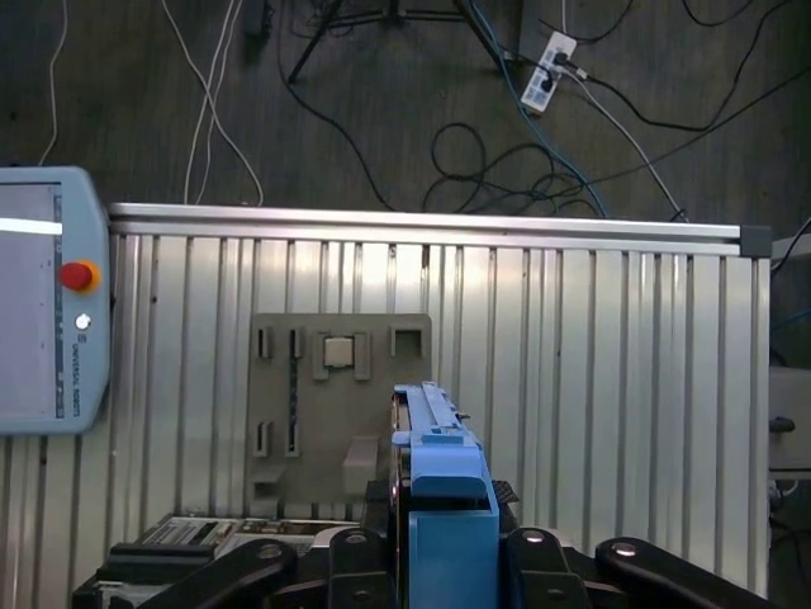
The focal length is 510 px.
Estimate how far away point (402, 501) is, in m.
0.127
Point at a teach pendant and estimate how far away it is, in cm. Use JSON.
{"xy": [39, 306], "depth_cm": 55.2}
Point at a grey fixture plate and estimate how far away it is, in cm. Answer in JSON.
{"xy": [298, 419], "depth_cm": 57.7}
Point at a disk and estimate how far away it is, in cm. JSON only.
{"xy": [439, 438], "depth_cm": 13.9}
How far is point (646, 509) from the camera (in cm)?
59.1
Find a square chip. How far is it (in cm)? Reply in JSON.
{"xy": [337, 350], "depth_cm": 57.4}
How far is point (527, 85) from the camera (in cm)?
144.5
